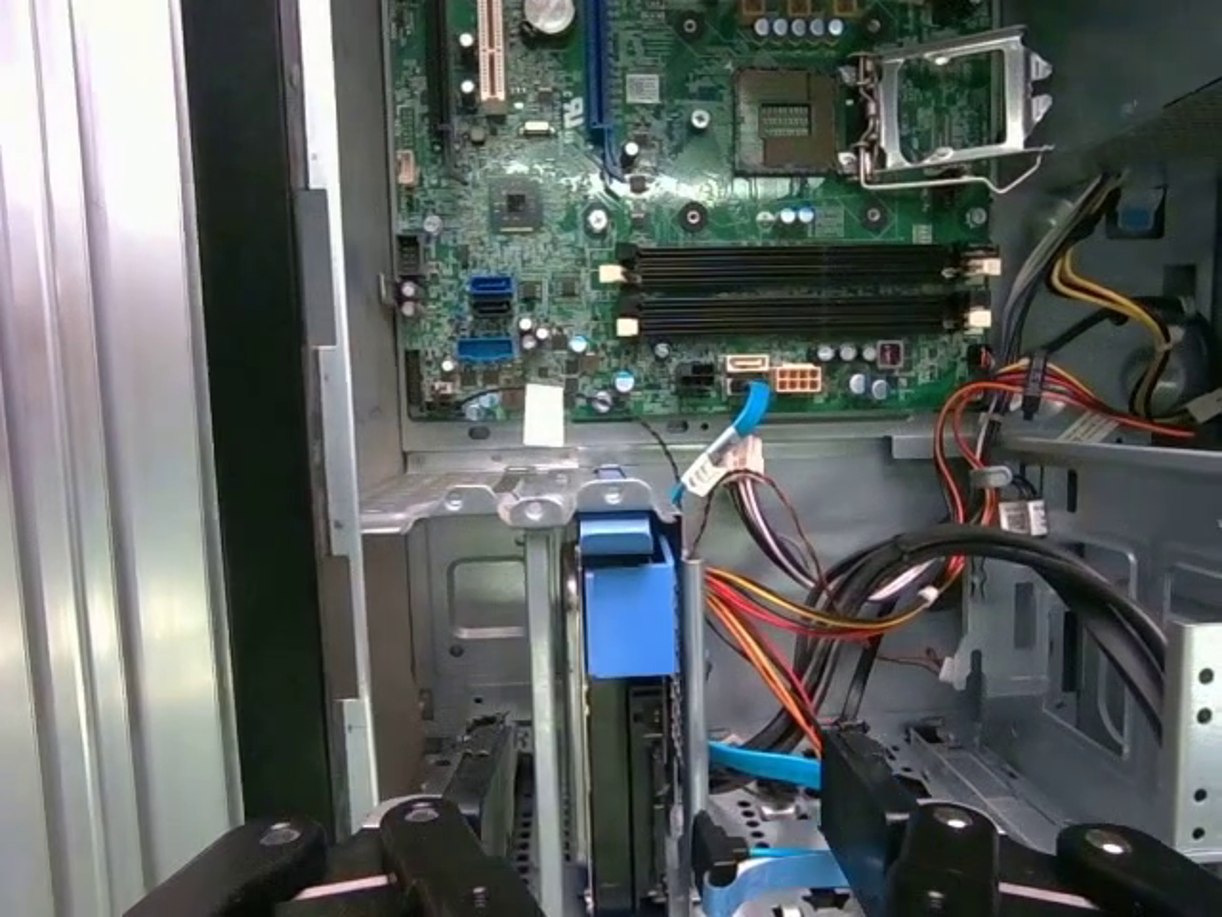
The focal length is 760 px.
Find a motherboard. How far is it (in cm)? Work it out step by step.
Position in the image: (642, 228)
Endpoints: (398, 210), (988, 210)
Size in pixels = 988 - 398 = 590 px
Real size: about 24.5 cm
Depth = focal length * real size / size in pixels = 760 * 24.5 / 590 = 31.6 cm
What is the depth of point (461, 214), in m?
0.30
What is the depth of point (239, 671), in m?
0.16
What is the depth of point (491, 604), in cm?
33.6
